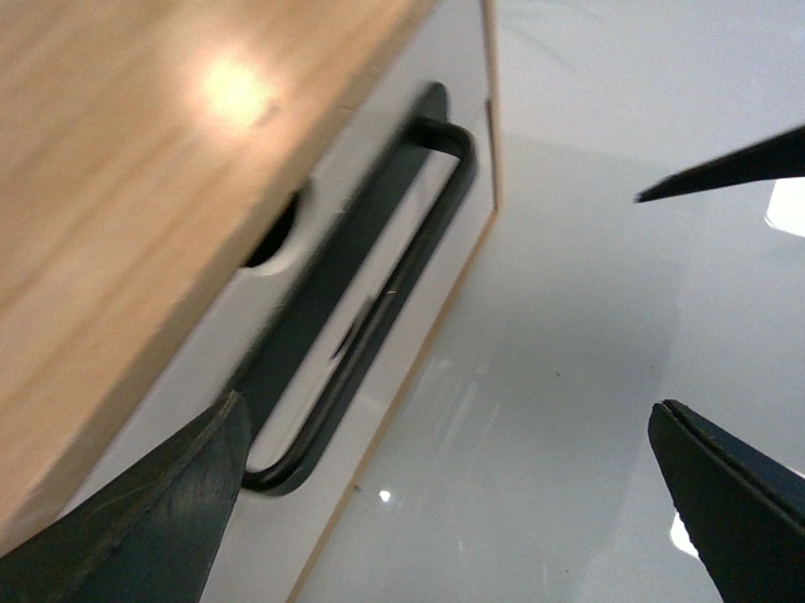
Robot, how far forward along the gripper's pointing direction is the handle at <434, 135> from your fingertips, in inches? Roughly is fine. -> 6
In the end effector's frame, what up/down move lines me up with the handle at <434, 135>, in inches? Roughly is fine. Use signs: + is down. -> -1
